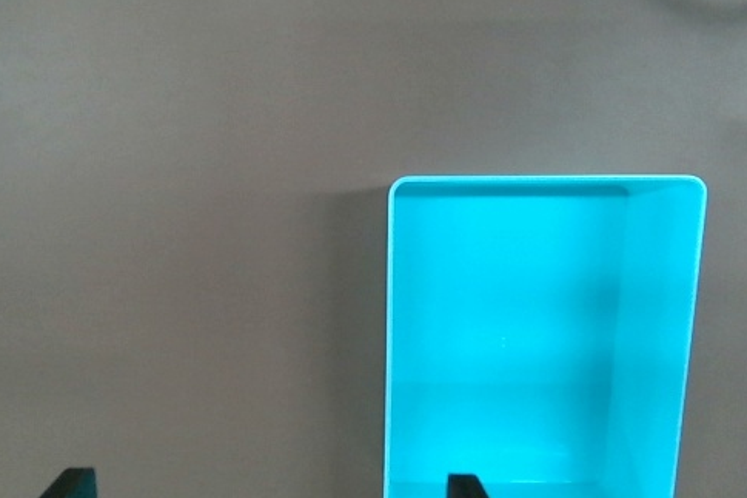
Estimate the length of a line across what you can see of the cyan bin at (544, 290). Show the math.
Actual span ≈ 25.5 cm
Edges: (387, 362), (686, 367)
Span in the image = sqrt((686 - 387)^2 + (367 - 362)^2) = 299 px
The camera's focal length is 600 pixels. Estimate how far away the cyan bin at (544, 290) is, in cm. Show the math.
Depth = focal length * actual span / span in the image = 600 * 25.5 / 299 = 51.2 cm
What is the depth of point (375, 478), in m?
0.605
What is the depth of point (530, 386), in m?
0.584
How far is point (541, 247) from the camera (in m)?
0.559
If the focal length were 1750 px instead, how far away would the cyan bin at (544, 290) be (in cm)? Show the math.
Depth = focal length * actual span / span in the image = 1750 * 25.5 / 299 = 149.2 cm
